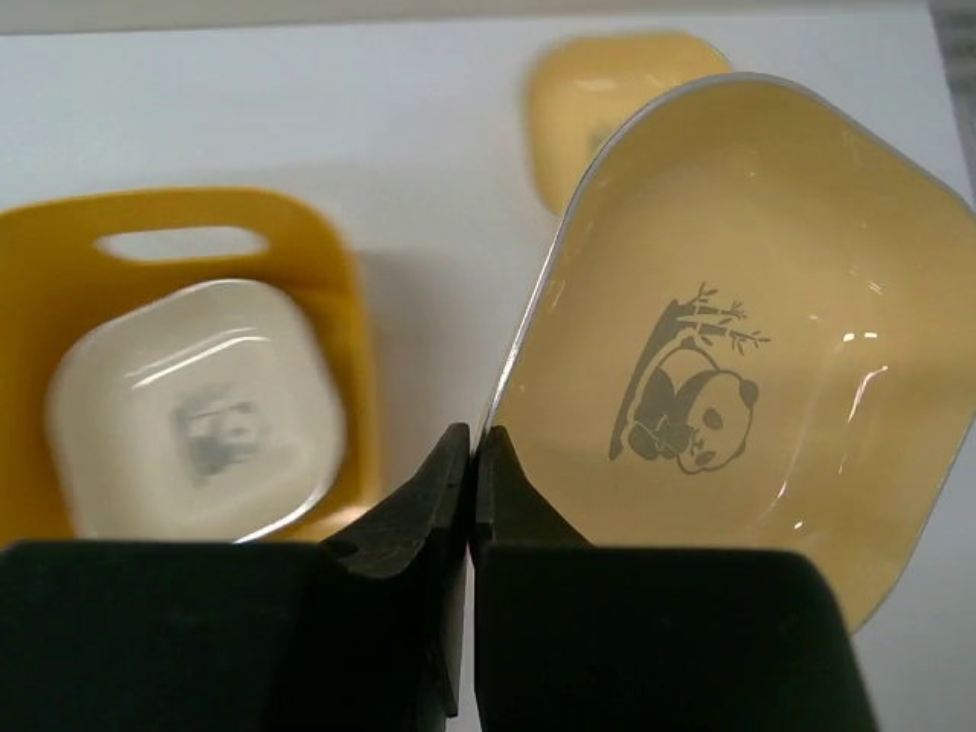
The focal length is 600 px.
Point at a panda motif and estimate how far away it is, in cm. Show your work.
Pixel: (687, 407)
Edge pixels: (673, 460), (714, 307)
Apparent span = √((714 - 673)² + (460 - 307)²) = 158 px
True span ≈ 4.9 cm
Depth = focal length × true span / apparent span = 600 × 4.9 / 158 = 18.6 cm
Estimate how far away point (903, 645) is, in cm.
34.9
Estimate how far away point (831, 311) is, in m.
0.198
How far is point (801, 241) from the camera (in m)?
0.191
